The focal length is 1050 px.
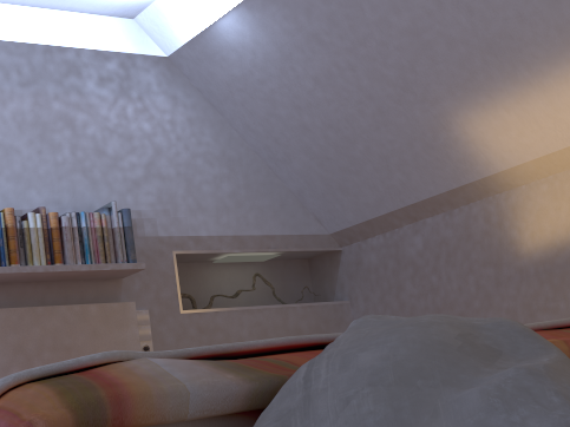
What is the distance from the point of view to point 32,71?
4711 mm

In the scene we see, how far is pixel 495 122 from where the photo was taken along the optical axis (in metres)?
4.37

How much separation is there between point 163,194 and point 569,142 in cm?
186

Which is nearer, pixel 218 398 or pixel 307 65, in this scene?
pixel 218 398

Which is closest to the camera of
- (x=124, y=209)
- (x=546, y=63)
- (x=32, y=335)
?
(x=546, y=63)

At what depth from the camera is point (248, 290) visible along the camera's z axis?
17.3ft

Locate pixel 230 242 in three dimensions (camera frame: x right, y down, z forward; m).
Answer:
(-0.27, 0.14, 5.11)

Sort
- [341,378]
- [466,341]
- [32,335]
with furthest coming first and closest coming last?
[32,335] → [466,341] → [341,378]

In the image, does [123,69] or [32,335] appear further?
[123,69]

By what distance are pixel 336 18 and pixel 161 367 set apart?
3161mm

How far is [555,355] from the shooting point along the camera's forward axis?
1427 mm

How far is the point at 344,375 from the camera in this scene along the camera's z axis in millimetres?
1370

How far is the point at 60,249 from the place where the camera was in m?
4.36

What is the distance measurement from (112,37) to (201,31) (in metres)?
0.44

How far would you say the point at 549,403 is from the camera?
1215 mm

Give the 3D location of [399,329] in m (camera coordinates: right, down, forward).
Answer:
(0.16, 0.17, 1.49)

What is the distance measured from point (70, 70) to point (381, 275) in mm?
1812

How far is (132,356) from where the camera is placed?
4.96 ft

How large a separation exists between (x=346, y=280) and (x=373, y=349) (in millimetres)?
4075

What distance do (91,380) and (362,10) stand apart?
3170mm

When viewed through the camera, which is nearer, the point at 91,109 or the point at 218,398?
the point at 218,398

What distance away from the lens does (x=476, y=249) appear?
4.75 meters

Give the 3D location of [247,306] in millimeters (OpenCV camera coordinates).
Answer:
(-197, 484, 5440)
